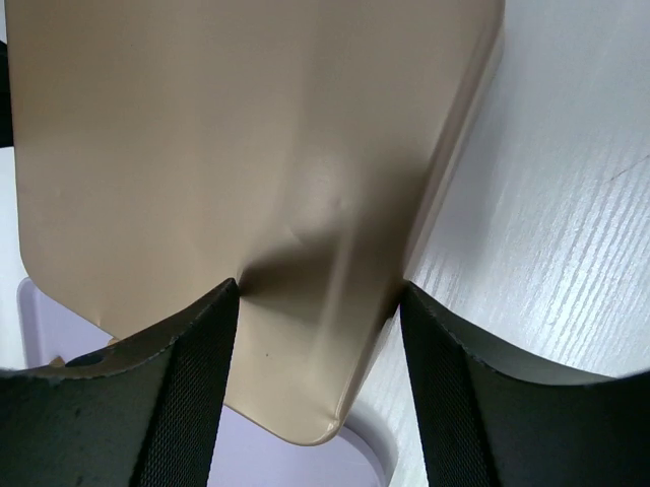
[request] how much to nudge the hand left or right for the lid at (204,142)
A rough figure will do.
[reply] 39 millimeters left
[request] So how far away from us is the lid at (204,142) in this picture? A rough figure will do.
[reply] 136 millimeters
